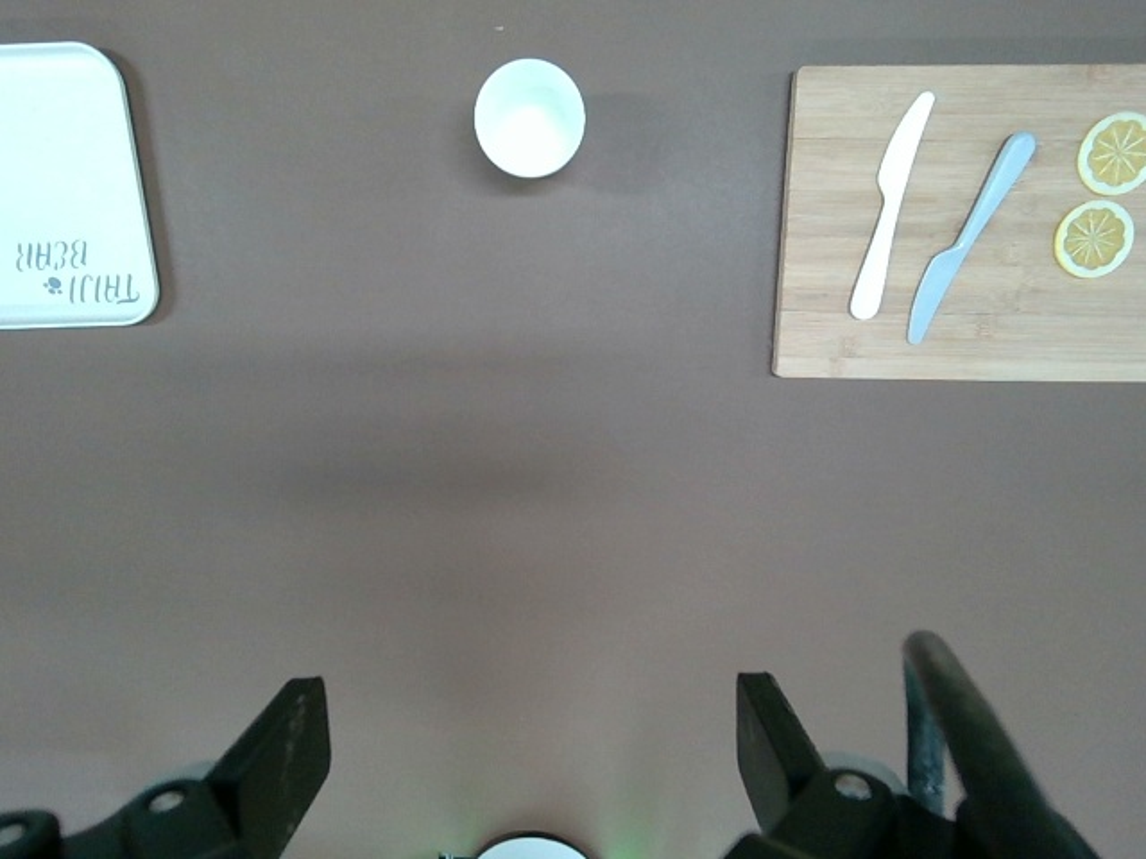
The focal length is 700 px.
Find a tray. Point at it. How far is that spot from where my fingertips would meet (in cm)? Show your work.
Where the fingertips would meet: pixel (531, 684), depth ~ 16.4 cm
Tray: pixel (63, 163), depth ~ 56.8 cm
Forward = object depth - fingertip depth = 56.8 - 16.4 = 40.4 cm
Right of the fingertips ~ -41.4 cm
Down from the fingertips ~ -28.2 cm
Straight-line distance = sqrt(forward**2 + right**2 + down**2) = sqrt(40.4**2 + (-41.4)**2 + (-28.2)**2) = 64.4 cm
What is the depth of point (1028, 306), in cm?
55.9
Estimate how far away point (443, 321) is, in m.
0.590
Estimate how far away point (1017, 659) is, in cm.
64.2
